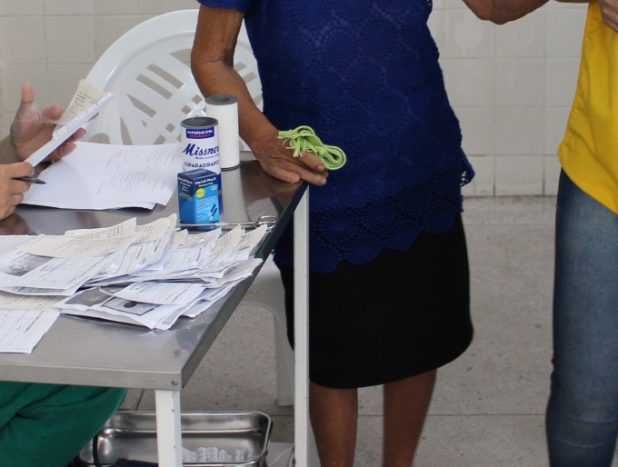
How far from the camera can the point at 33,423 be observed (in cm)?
216

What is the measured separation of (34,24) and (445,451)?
2291mm

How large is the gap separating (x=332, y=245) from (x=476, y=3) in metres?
0.51

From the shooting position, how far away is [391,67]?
7.68 feet

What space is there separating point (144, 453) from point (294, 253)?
50 cm

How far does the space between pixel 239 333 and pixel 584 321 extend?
1.54 m

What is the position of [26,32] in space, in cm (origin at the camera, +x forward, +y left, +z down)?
(461, 98, -70)

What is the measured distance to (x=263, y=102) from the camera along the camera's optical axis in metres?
2.55

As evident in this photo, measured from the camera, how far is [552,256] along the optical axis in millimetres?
4303

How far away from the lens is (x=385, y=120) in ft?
7.74

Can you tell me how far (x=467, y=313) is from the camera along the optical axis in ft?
8.51

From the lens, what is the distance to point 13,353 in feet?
5.26

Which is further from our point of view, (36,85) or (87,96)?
(36,85)

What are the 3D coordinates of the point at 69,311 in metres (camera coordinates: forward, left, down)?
(1.72, 0.30, 0.10)

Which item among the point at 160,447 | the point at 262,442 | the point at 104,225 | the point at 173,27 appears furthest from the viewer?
the point at 173,27

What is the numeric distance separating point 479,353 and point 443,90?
1260 mm

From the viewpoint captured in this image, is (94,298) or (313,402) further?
(313,402)

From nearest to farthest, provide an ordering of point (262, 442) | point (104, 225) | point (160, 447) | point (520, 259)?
point (160, 447) < point (104, 225) < point (262, 442) < point (520, 259)

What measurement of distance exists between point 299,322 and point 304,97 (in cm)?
40

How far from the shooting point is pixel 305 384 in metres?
2.49

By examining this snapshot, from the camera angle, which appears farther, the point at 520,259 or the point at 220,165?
the point at 520,259

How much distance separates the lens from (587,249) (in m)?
2.23

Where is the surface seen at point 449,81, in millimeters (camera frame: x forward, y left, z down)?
(4667, -477, -521)
